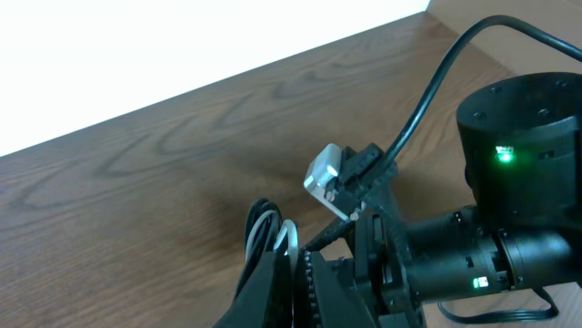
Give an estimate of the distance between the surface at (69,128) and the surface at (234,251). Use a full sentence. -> Taking depth into account, the surface at (69,128) and the surface at (234,251) are 34.9 centimeters apart.
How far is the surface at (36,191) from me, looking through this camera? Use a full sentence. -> The camera sees the surface at (36,191) at a depth of 43.0 centimeters.
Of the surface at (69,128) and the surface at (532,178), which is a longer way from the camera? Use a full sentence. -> Of the surface at (69,128) and the surface at (532,178), the more remote from the camera is the surface at (69,128).
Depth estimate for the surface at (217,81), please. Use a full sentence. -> The distance from the camera to the surface at (217,81) is 59.4 centimeters.
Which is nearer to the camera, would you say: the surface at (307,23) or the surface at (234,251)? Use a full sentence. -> Looking at the surface at (307,23) and the surface at (234,251), what sits nearer the lens is the surface at (234,251).
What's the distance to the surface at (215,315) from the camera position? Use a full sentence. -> Along the camera's viewing axis, the surface at (215,315) is 36.8 centimeters out.
